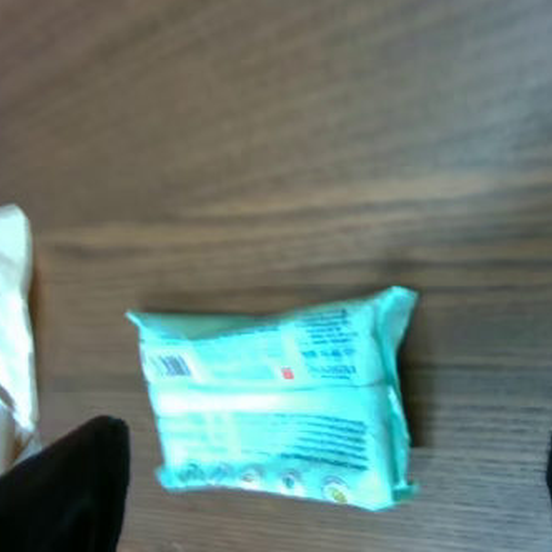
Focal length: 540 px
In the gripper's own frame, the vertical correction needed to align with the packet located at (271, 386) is 59 millimeters down.
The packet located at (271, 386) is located 112 millimeters from the end effector's fingertips.
